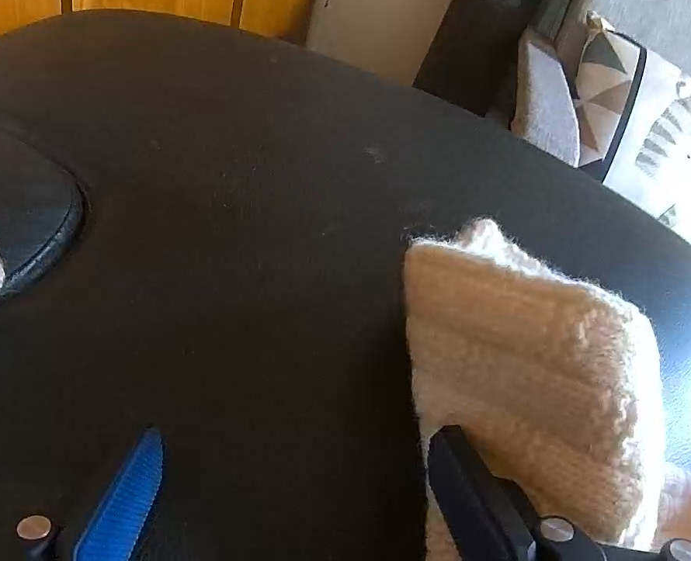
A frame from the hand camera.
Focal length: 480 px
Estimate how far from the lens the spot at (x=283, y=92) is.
0.28m

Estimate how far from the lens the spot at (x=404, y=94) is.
0.33m

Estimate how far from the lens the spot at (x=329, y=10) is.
1.04m

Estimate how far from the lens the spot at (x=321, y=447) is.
0.14m

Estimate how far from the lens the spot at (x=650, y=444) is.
0.08m

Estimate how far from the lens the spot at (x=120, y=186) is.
0.19m

